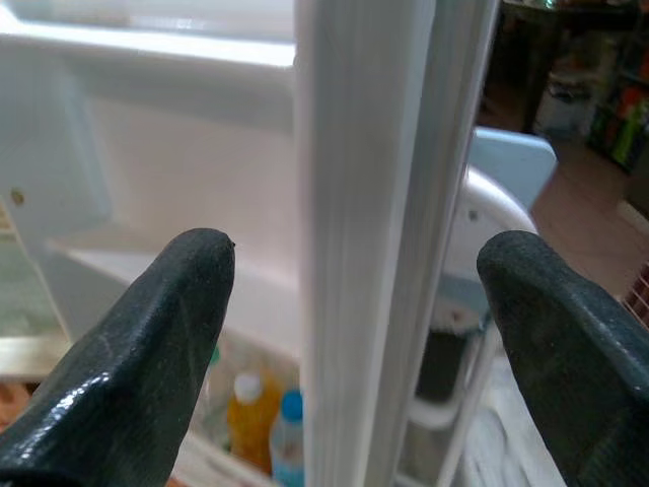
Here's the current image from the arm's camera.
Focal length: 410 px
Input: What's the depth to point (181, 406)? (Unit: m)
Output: 0.073
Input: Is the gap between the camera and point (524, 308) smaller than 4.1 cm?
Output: no
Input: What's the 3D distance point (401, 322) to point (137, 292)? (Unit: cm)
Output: 21.9
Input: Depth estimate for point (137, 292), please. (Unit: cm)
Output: 7.0
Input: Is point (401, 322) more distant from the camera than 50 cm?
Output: no
